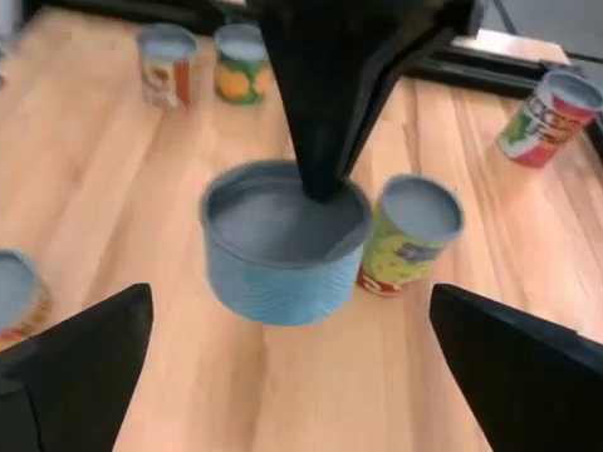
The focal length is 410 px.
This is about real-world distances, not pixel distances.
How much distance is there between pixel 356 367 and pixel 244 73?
314mm

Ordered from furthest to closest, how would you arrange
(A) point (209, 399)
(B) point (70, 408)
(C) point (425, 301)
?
(C) point (425, 301) → (A) point (209, 399) → (B) point (70, 408)

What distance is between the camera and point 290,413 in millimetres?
280

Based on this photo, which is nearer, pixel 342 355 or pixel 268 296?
pixel 268 296

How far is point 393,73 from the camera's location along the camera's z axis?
0.158 metres

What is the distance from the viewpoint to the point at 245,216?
0.540ft

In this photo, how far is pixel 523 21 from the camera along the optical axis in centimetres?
296.4

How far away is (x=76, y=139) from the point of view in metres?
0.379

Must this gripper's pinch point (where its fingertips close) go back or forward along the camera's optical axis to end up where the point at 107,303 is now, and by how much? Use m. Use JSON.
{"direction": "back", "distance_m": 0.024}

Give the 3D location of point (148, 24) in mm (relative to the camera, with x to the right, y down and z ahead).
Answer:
(-202, -267, 520)

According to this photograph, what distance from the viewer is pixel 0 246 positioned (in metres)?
0.298

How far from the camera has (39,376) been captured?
5.6 cm

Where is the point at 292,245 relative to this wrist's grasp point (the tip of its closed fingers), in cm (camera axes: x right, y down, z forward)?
(-0.3, -1.2, 5.1)

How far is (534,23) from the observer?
297.9 centimetres

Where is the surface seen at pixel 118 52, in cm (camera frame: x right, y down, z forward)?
(-22.2, -21.1, 47.3)

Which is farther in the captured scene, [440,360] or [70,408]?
[440,360]

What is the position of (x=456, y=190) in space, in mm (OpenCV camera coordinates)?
(164, -38, 454)

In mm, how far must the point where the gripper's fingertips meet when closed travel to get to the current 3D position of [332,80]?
79

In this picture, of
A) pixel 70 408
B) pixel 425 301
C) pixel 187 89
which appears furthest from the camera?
pixel 187 89

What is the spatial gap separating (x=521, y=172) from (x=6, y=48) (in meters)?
0.611

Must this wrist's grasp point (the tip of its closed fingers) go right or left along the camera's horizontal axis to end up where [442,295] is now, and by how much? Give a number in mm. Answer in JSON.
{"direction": "right", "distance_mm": 36}

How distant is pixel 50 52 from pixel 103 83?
8.6 cm

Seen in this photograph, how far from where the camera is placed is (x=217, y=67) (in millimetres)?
439

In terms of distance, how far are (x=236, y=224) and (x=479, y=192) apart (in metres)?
0.369

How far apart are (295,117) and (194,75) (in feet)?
1.062

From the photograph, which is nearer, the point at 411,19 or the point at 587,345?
the point at 587,345

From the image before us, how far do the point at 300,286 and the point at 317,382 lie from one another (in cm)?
18.5
